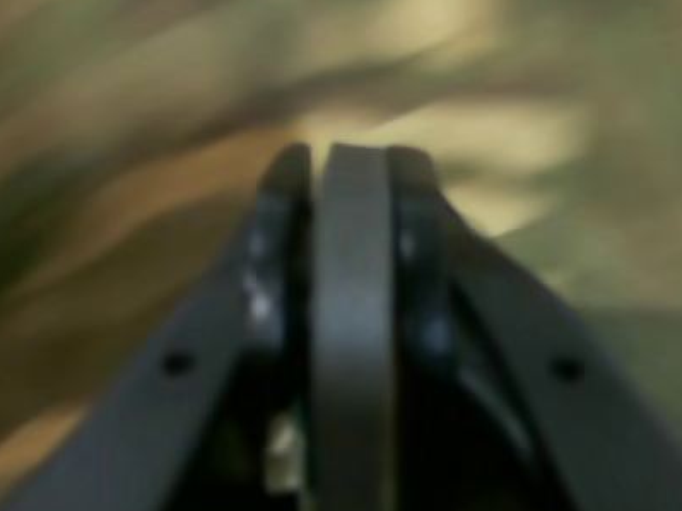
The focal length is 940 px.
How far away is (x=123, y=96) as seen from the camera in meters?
0.152

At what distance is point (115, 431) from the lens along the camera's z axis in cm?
7.5

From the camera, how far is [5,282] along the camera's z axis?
0.511 ft

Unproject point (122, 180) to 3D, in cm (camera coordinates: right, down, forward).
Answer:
(-3.5, -1.2, 15.4)

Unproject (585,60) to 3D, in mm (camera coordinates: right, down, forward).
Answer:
(39, -31, 148)

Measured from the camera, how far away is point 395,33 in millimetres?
150

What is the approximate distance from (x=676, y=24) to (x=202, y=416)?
108 mm

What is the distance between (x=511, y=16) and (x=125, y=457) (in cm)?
10.3

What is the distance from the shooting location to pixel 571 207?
0.148 metres

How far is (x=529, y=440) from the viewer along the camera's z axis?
74mm

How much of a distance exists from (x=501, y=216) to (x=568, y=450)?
0.081 m

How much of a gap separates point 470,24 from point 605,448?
0.094 m

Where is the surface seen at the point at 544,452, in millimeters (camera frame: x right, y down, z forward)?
(16, 15, 71)

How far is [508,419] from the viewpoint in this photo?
0.077 metres

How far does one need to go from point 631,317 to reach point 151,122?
8.3cm

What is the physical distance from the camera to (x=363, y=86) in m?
0.150

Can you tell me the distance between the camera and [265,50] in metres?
0.151
